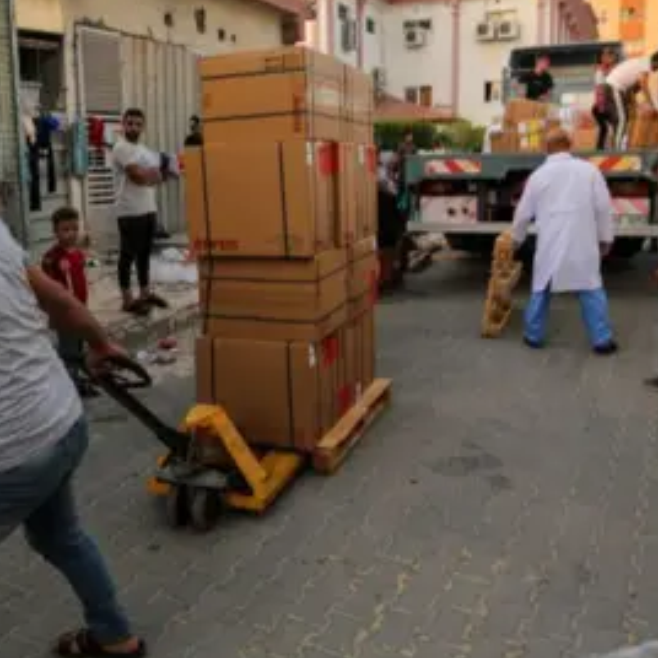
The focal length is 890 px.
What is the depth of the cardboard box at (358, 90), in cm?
516.0
